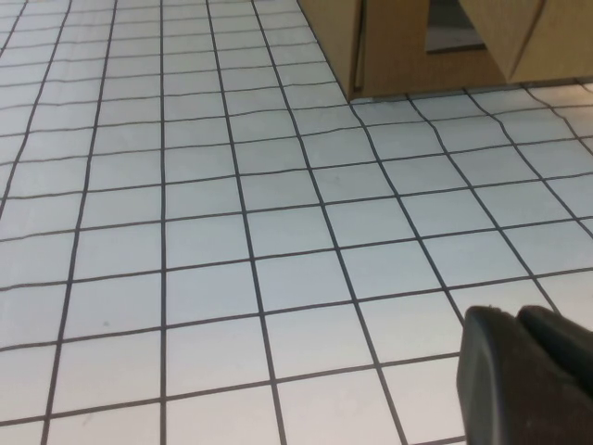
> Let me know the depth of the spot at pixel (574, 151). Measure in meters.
Around 0.391 meters.
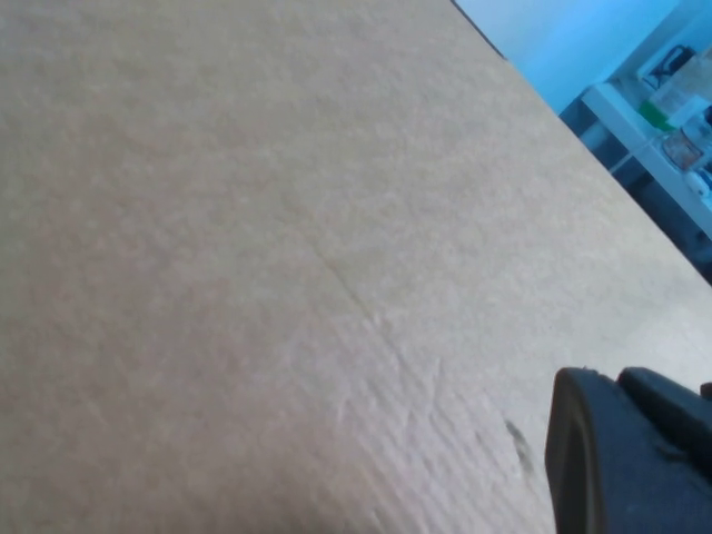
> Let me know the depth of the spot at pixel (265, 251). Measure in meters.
Around 0.151 meters.
